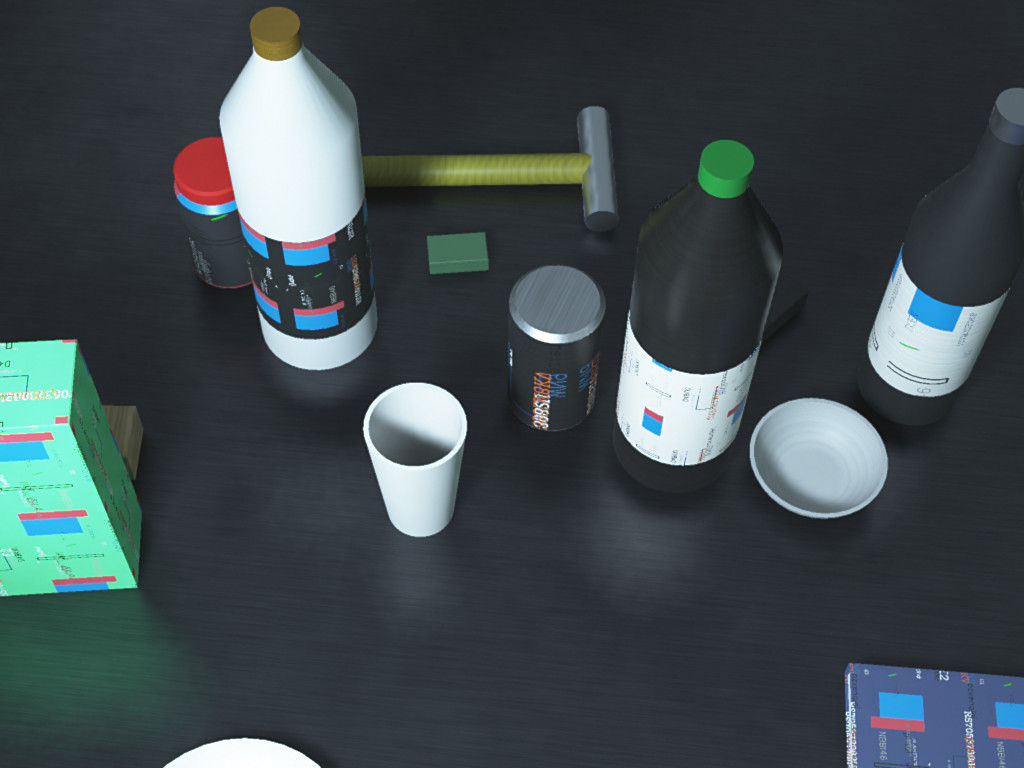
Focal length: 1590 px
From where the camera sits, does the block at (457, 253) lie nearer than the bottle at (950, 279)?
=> no
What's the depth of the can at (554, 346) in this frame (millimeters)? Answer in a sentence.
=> It's roughly 1069 mm from the lens.
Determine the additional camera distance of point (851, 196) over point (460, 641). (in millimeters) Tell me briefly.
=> Approximately 217 mm.
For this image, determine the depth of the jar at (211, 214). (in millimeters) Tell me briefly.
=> Looks like 1149 mm.
